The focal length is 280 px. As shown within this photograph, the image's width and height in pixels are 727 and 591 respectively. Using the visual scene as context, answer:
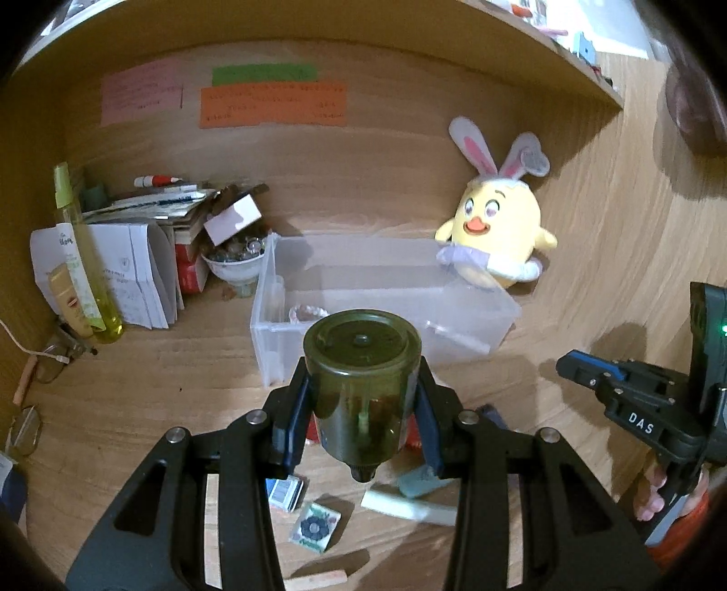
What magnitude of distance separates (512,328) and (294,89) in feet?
1.48

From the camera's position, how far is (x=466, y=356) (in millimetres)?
285

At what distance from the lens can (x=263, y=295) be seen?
0.24 metres

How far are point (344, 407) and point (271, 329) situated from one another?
0.429ft

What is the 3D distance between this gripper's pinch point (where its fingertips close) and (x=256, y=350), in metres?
0.12

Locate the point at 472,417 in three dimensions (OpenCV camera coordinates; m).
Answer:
(0.033, 0.037, 0.073)

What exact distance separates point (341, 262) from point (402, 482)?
0.873 feet

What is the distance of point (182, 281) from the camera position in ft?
0.99

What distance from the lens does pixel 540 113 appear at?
33.3 cm

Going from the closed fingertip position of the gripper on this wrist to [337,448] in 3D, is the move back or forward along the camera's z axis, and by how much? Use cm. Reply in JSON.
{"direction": "back", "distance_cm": 3.5}

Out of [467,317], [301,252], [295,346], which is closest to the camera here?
[295,346]

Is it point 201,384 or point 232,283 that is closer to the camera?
point 201,384

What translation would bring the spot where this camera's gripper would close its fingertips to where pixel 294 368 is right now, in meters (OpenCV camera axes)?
(-0.061, 0.031, 0.106)

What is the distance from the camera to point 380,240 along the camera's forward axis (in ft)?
1.15

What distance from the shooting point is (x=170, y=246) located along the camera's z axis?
26.7 cm

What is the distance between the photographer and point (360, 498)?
0.17 metres

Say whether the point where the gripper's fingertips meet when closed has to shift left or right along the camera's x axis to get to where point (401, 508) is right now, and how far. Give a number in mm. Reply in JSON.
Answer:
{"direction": "right", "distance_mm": 27}

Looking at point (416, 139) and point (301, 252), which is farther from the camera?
point (416, 139)

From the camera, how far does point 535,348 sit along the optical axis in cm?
32.1

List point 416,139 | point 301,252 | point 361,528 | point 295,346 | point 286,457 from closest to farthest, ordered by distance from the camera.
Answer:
point 286,457 < point 361,528 < point 295,346 < point 301,252 < point 416,139

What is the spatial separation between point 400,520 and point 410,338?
158 millimetres

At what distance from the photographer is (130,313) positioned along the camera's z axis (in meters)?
0.25

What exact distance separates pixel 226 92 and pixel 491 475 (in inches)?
17.41

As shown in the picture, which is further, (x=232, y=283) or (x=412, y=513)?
(x=232, y=283)

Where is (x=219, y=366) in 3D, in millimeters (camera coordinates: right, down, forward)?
(-146, 73, 250)

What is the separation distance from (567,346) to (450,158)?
35.3cm

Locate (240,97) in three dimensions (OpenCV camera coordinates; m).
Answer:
(-0.167, -0.267, 0.283)
